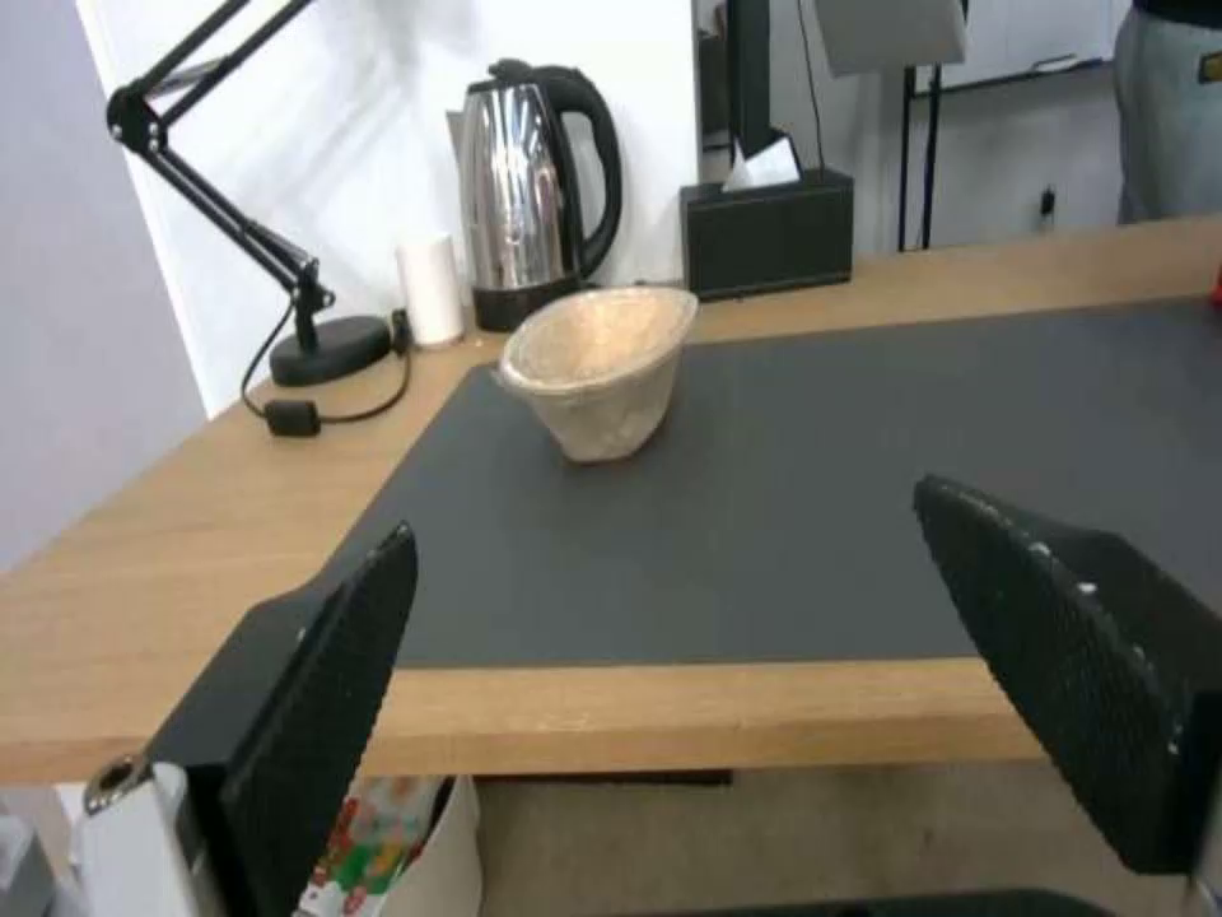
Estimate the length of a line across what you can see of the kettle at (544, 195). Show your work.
Actual size ≈ 20.0 cm
Edges: (461, 195), (621, 195)
Size in the image = 621 − 461 = 160 px
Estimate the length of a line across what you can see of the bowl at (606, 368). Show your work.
Actual size ≈ 13.1 cm
Edges: (510, 340), (672, 388)
Size in the image = √((672 − 510)² + (388 − 340)²) = 169 px
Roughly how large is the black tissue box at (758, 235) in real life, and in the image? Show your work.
Actual size ≈ 20.6 cm
Edges: (682, 245), (852, 223)
Size in the image = √((852 − 682)² + (245 − 223)²) = 171 px
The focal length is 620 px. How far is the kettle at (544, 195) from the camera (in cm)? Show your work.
Distance from the camera = focal length × actual size / size in the image = 620 × 20.0 / 160 = 77.5 cm
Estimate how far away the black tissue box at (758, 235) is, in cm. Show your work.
Distance from the camera = focal length × actual size / size in the image = 620 × 20.6 / 171 = 74.7 cm
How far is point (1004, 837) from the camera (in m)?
1.093
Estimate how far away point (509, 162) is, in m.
0.728
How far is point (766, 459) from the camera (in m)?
0.438
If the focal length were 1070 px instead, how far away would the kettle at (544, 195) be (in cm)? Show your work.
Distance from the camera = focal length × actual size / size in the image = 1070 × 20.0 / 160 = 133.8 cm
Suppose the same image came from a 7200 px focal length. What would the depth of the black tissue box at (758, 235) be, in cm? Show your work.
Distance from the camera = focal length × actual size / size in the image = 7200 × 20.6 / 171 = 867.4 cm
